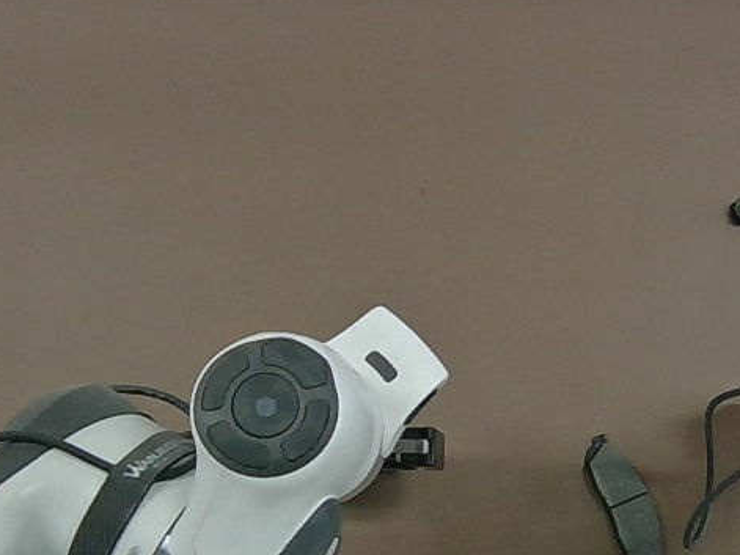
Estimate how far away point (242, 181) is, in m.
0.901
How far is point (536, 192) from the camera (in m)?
0.904
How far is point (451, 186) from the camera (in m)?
0.901
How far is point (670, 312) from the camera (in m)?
0.894
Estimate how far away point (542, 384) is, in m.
0.883
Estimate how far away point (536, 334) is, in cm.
88.7
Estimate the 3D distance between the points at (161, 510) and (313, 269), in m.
0.382
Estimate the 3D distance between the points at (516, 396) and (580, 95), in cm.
26.6
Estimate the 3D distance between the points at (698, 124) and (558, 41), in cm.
14.0
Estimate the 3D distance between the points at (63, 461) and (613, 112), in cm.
57.4
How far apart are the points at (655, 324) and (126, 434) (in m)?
0.480
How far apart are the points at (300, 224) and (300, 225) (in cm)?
0.1
